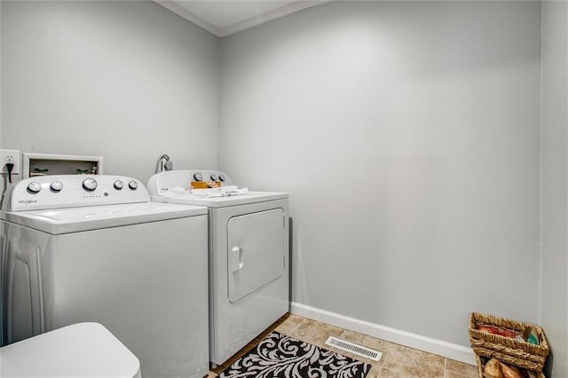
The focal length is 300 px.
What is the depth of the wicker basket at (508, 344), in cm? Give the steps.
Opposite edges: (470, 344), (549, 344)
True size ≈ 36.8 cm
Size in pixels = 549 − 470 = 79 px
Depth = focal length × true size ÷ size in pixels = 300 × 36.8 ÷ 79 = 139.7 cm
